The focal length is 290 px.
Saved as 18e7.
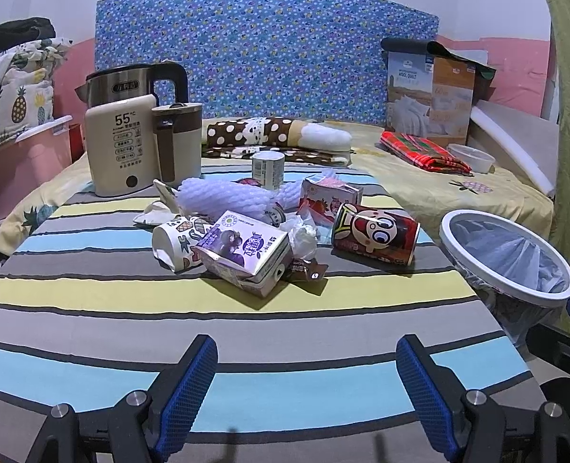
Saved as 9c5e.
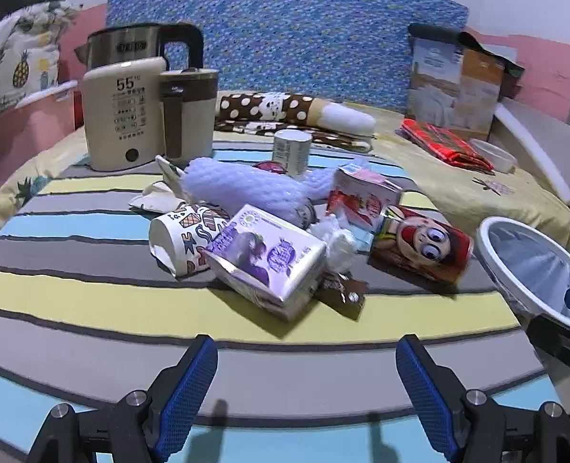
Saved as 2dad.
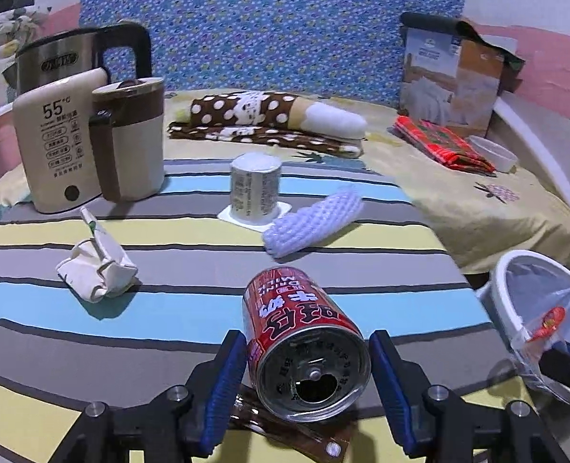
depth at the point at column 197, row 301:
20.7 cm
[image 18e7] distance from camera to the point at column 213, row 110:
144.8 cm
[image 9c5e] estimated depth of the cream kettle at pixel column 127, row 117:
34.9 cm
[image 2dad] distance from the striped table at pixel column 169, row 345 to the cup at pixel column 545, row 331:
23.8 cm
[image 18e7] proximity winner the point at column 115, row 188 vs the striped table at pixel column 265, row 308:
The striped table at pixel column 265, row 308
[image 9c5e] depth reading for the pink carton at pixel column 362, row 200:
29.4 cm
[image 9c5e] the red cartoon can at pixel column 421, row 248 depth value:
22.1 cm
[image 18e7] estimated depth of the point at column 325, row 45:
135.1 cm
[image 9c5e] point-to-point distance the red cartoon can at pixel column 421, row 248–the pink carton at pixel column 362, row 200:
9.2 cm
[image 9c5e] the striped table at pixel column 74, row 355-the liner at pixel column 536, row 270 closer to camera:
The striped table
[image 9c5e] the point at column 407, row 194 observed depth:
39.8 cm
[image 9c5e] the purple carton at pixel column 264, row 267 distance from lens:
18.1 cm
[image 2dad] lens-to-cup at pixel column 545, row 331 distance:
11.2 cm
